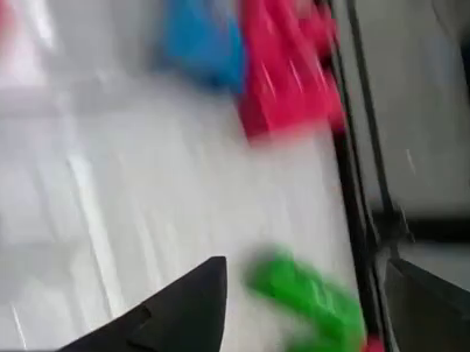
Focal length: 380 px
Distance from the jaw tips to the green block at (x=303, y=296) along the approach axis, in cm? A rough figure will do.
18

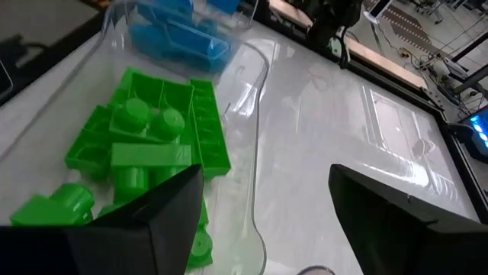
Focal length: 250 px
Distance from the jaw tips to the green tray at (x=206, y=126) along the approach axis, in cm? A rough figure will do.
16

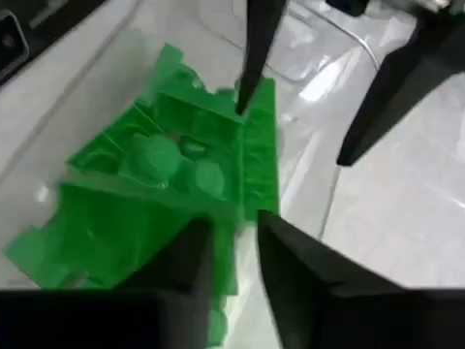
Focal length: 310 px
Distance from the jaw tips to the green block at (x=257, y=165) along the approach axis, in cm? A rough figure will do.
13

